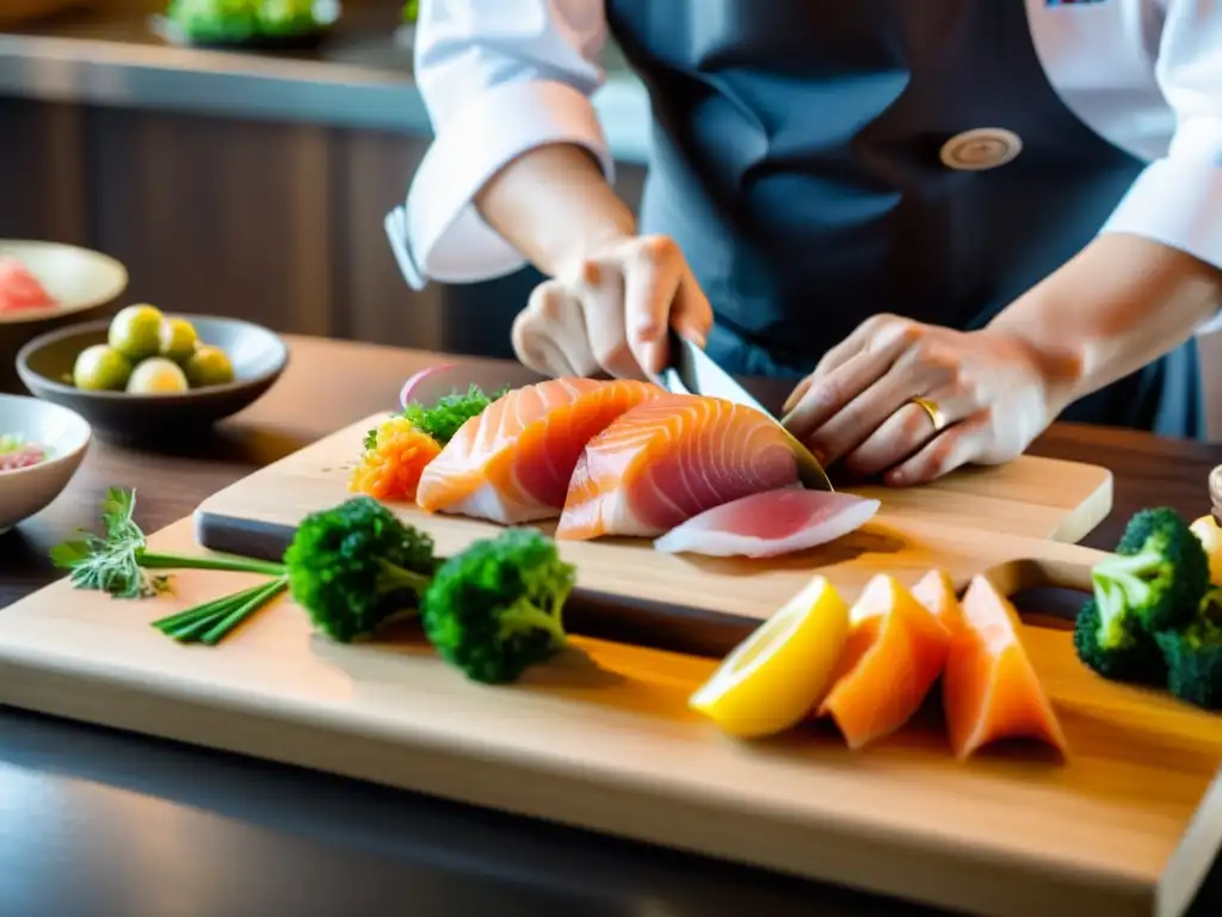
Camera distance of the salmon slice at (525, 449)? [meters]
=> 1.183 m
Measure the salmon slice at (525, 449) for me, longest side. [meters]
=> 0.123 m
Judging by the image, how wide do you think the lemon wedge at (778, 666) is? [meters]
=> 0.038 m
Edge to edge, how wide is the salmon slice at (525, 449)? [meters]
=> 0.060 m
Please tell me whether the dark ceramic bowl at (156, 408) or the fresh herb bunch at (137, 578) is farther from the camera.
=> the dark ceramic bowl
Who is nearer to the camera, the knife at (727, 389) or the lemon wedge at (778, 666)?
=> the lemon wedge
